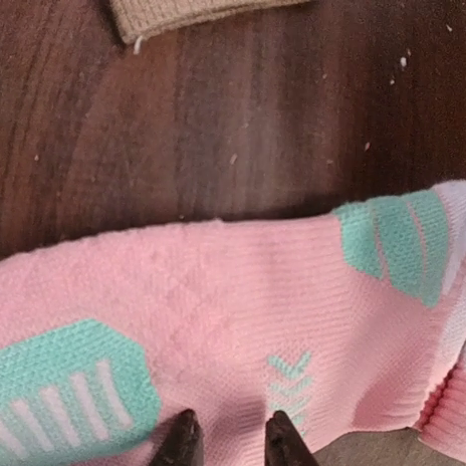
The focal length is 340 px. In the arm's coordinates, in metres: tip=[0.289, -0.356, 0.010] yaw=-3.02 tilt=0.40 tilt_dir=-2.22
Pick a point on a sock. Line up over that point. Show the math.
Sock: pixel (54, 362)
Where the gripper would land: (233, 426)
Gap right in the image ~ -0.043 m
Gap up in the image ~ 0.033 m
Image right, in the arm's axes = (cos(yaw), sin(yaw)) = (cos(-3.02), sin(-3.02)) = (-0.993, -0.121)
Image up, in the arm's axes = (-sin(yaw), cos(yaw)) = (0.121, -0.993)
Move = gap right * image right + gap up * image up = -0.043 * (-0.993, -0.121) + 0.033 * (0.121, -0.993) = (0.047, -0.028) m
Target = tip + move = (0.289, -0.356) + (0.047, -0.028) = (0.336, -0.384) m
Distance to move = sqrt(0.047**2 + (-0.028)**2) = 0.055 m
Already lined up (within 0.02 m)? 0.055 >= 0.02, so no
